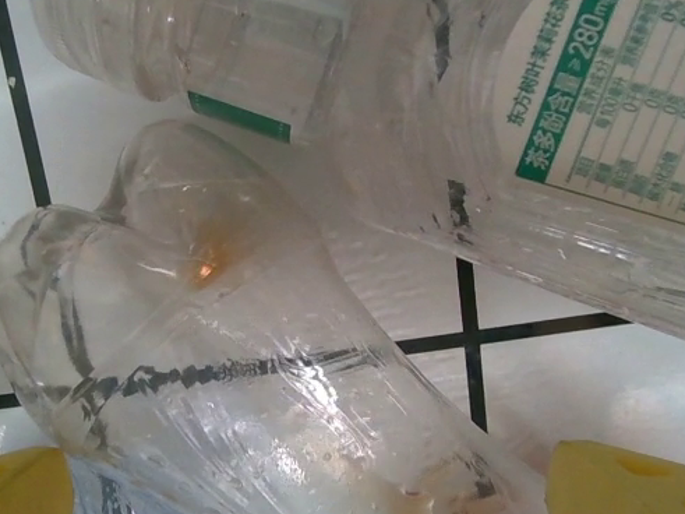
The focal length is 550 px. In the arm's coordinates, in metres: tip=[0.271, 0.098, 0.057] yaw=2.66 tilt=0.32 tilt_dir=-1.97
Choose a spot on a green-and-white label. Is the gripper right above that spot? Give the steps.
Green-and-white label: at (620, 88)
Where the gripper would land: (310, 376)
Gap right in the image ~ 0.042 m
Gap up in the image ~ 0.059 m
Image right, in the arm's axes = (cos(yaw), sin(yaw)) = (cos(2.66), sin(2.66)) = (-0.886, 0.463)
Image up, in the arm's axes = (-sin(yaw), cos(yaw)) = (-0.463, -0.886)
Move = gap right * image right + gap up * image up = 0.042 * (-0.886, 0.463) + 0.059 * (-0.463, -0.886) = (-0.065, -0.033) m
Target = tip + move = (0.271, 0.098) + (-0.065, -0.033) = (0.206, 0.065) m
Length of the move = sqrt((-0.065)**2 + (-0.033)**2) = 0.073 m
Lined up (within 0.02 m)? 0.073 >= 0.02, so no
